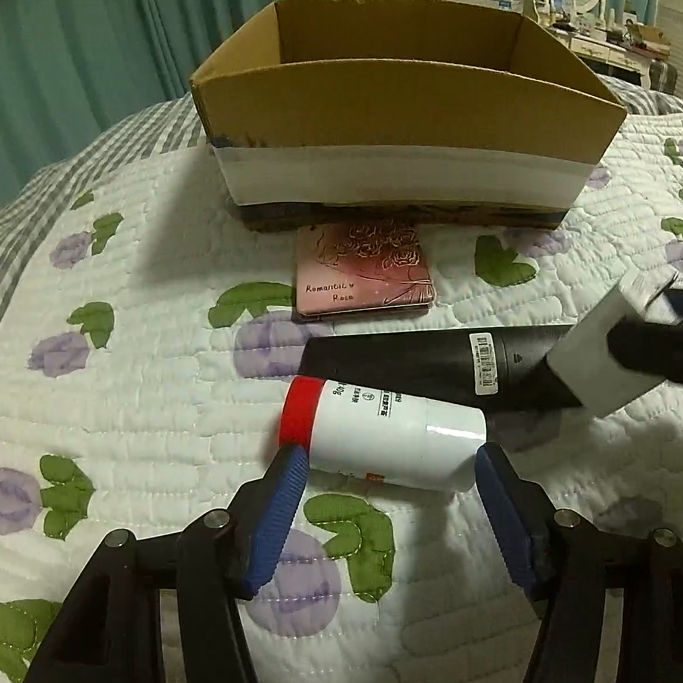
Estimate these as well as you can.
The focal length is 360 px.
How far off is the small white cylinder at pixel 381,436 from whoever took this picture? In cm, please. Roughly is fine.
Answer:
I'd estimate 12 centimeters.
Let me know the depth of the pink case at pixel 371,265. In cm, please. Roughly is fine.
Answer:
Somewhere near 18 centimeters.
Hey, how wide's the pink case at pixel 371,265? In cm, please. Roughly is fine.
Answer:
Around 7 centimeters, I'd say.
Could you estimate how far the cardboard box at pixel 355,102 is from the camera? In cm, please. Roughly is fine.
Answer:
Around 13 centimeters.
